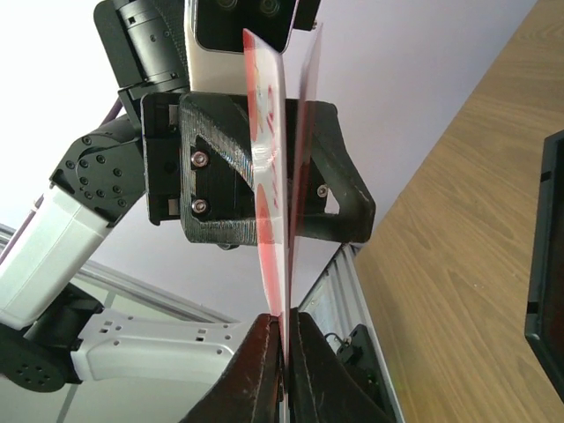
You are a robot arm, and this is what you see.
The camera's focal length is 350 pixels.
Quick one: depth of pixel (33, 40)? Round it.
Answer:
Its depth is about 51 cm.
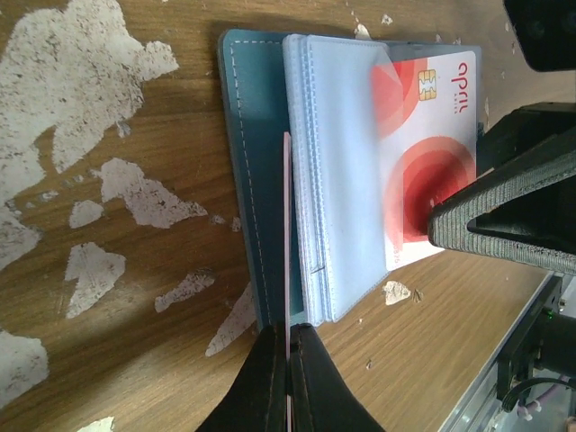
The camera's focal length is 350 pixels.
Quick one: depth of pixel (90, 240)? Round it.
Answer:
Its depth is about 9 cm.
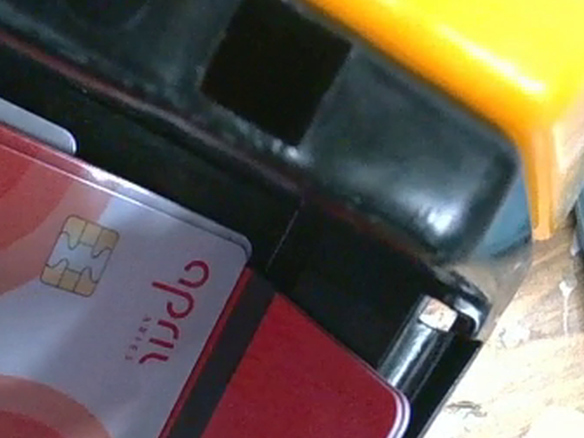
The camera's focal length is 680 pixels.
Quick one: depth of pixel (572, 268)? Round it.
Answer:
Its depth is about 14 cm.
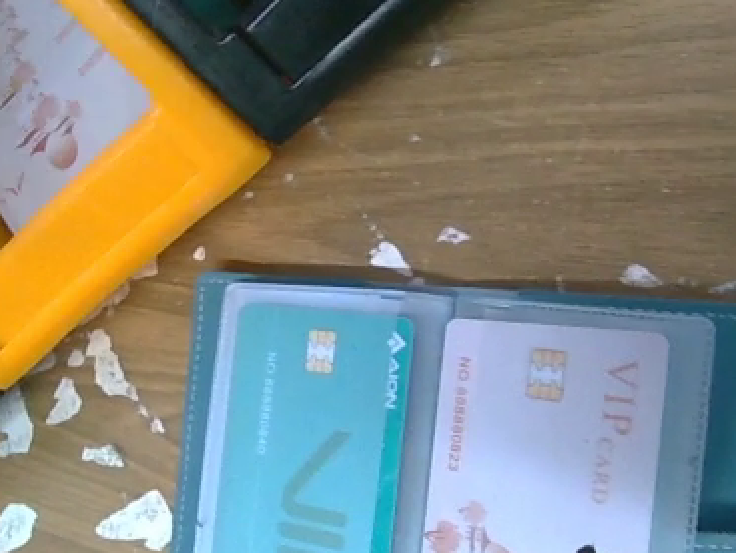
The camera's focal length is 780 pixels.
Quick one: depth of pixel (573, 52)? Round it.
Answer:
Its depth is about 19 cm.
